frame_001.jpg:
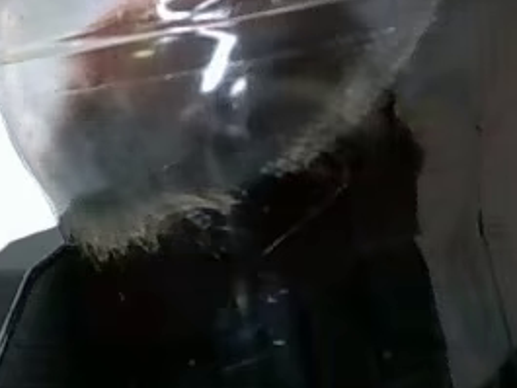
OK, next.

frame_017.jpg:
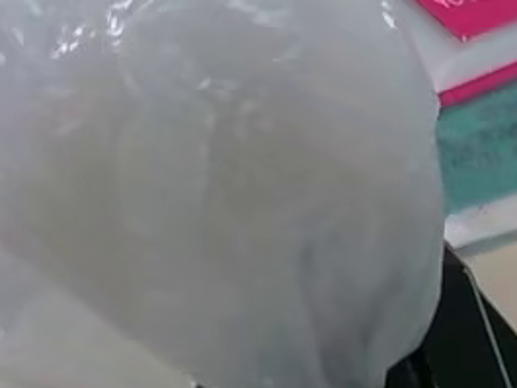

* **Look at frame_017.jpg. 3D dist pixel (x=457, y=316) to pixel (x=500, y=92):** 215 mm
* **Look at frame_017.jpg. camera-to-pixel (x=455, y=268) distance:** 69 mm
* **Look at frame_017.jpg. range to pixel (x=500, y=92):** 266 mm
